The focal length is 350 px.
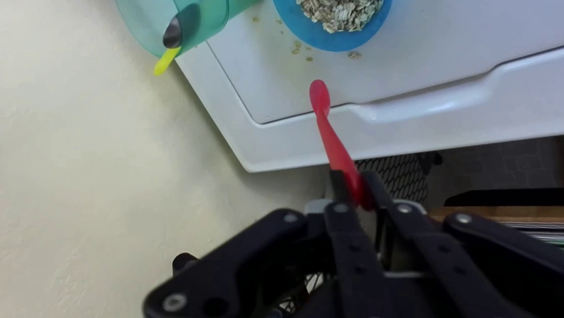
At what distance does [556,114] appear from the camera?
1.060 feet

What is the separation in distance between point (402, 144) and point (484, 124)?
0.092 meters

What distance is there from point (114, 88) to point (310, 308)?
1.838 ft

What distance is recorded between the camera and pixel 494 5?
11.68 inches

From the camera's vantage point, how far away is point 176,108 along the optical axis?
24.88 inches

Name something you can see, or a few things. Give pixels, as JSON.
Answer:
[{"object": "red spoon", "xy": [333, 143]}]

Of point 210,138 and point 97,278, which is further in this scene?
point 210,138

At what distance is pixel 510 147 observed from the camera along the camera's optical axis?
1.304 m

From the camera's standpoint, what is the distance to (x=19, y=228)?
45.3cm

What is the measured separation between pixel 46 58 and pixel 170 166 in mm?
236

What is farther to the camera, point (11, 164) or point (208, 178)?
point (208, 178)

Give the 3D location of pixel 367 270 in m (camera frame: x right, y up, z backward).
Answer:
(0.021, -0.028, -0.088)

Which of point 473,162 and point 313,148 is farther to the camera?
point 473,162

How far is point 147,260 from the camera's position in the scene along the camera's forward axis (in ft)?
1.866

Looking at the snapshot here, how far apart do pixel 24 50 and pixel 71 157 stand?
15.2 centimetres

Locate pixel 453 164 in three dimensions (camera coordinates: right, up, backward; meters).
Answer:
(0.702, -0.021, -1.446)

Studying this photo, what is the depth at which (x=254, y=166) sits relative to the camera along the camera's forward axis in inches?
24.42

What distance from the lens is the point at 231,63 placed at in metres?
0.498
